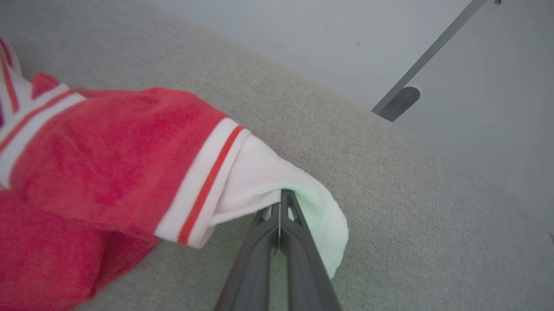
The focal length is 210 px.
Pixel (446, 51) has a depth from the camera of 0.36 meters.
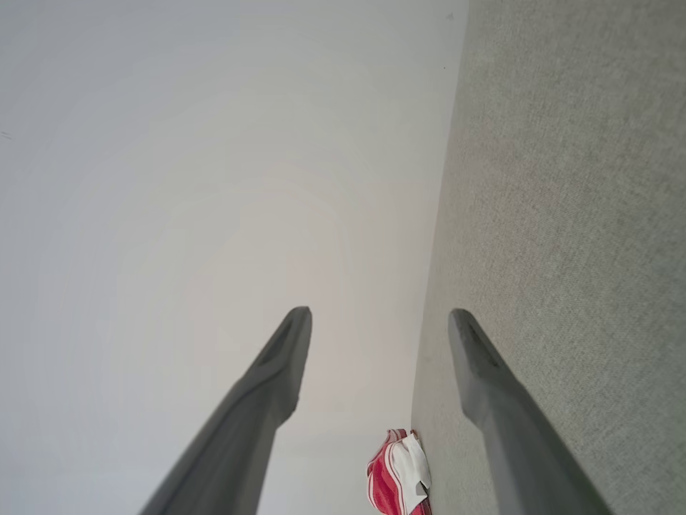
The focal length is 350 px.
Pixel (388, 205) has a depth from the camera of 0.61 meters.
